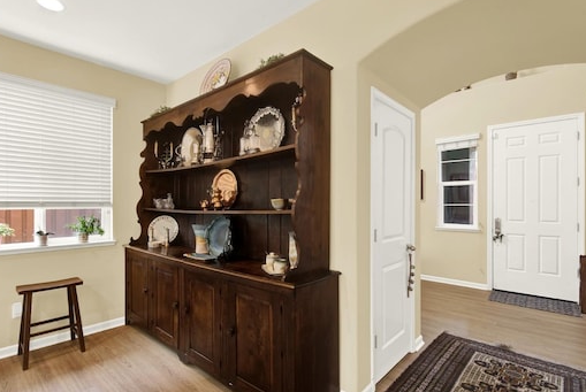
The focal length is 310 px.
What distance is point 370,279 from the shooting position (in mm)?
2110

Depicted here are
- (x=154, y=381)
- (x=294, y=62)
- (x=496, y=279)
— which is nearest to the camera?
(x=294, y=62)

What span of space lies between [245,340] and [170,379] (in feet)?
2.70

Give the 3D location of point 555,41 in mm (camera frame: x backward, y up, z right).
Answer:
(-2031, 949, 1614)

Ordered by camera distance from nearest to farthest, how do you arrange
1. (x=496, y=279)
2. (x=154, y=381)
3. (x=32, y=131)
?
(x=154, y=381) < (x=32, y=131) < (x=496, y=279)

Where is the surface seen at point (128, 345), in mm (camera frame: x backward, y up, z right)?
(-2787, -1404, -1547)

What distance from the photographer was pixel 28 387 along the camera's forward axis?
210 cm

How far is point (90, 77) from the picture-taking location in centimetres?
310

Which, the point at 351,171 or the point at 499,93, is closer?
the point at 351,171

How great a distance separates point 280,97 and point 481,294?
412 centimetres

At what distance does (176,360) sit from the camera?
253 centimetres

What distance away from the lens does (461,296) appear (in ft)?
14.7

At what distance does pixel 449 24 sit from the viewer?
1854 mm

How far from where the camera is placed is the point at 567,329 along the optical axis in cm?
332

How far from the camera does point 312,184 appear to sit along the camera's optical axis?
192cm

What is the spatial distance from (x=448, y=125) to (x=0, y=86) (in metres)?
5.70

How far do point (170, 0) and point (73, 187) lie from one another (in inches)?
79.3

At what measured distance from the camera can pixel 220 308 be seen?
2107 mm

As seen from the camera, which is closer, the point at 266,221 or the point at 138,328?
the point at 266,221

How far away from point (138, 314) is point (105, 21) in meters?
2.66

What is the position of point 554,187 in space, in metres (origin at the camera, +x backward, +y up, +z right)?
(-4.32, 0.10, 3.47)

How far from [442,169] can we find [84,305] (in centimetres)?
537
